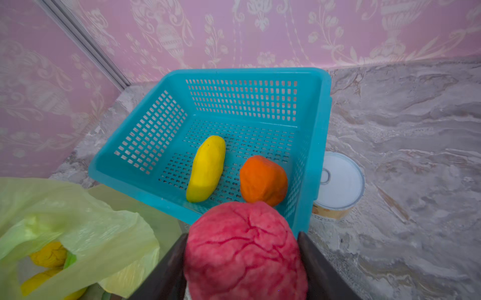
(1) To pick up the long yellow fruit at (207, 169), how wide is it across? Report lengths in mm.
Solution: 53 mm wide.
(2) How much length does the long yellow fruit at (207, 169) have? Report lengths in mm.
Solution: It comes to about 115 mm.
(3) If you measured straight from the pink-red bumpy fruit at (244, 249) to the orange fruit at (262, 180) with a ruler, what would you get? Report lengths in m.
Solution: Approximately 0.160 m.
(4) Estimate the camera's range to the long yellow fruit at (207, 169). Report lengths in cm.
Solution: The camera is 28.5 cm from the long yellow fruit at (207, 169).
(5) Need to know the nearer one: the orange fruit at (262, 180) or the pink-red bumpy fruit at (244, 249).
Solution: The pink-red bumpy fruit is in front.
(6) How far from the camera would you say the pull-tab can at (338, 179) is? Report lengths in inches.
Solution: 8.4 in, roughly.
